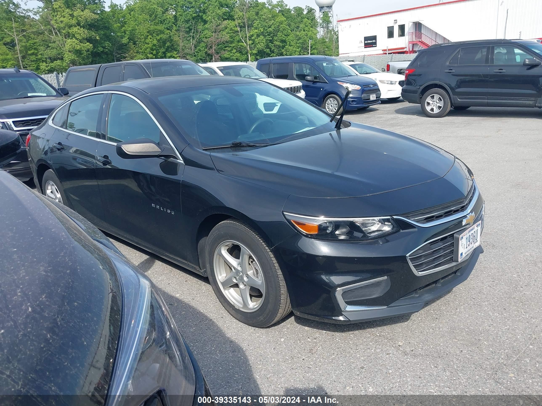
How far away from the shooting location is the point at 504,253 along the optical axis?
13.4 ft

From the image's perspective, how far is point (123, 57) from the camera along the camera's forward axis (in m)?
59.5

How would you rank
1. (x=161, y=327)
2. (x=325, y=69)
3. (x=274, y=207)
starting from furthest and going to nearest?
(x=325, y=69), (x=274, y=207), (x=161, y=327)

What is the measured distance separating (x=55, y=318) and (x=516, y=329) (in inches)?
108

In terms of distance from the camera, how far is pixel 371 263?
2666mm

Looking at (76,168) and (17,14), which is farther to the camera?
(17,14)

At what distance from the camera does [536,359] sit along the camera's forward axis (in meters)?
2.67

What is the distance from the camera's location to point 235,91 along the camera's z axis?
13.9 feet

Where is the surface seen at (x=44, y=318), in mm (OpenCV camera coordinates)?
(-648, 330, 1336)

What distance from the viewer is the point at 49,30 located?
176ft

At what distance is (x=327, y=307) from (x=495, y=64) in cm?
1102

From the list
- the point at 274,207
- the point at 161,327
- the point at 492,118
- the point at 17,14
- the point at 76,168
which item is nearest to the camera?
the point at 161,327

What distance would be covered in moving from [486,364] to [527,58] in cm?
1072

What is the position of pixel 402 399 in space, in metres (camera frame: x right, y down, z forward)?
(0.69, 1.03, 2.44)

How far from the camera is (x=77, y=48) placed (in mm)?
51625

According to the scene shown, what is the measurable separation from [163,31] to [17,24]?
16986 millimetres

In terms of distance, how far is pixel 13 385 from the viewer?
1.13m

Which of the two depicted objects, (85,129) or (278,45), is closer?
(85,129)

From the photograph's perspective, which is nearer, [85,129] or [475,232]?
[475,232]

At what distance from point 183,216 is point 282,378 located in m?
1.38

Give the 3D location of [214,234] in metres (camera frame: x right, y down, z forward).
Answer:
(-0.39, 0.22, 3.23)

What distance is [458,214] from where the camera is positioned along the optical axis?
299 cm

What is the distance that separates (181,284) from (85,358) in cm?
269
